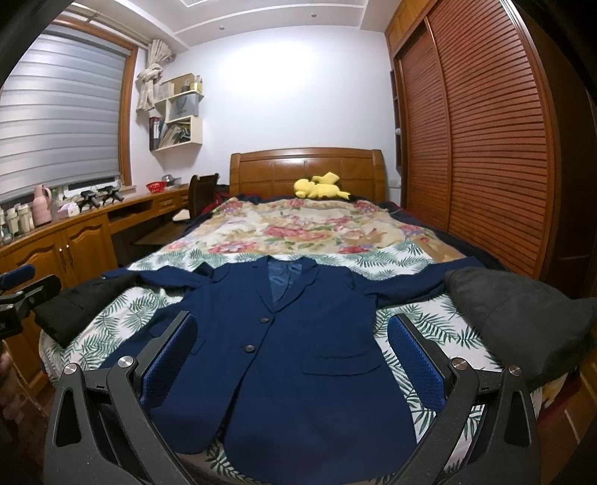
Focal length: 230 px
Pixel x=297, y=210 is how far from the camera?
170.5 cm

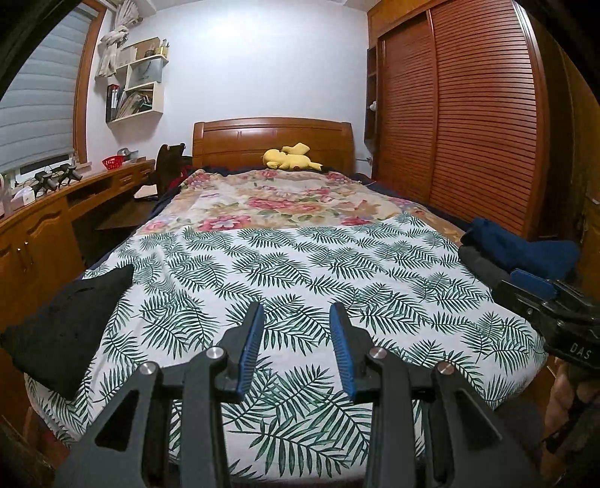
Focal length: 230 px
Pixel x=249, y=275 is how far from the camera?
54.7 cm

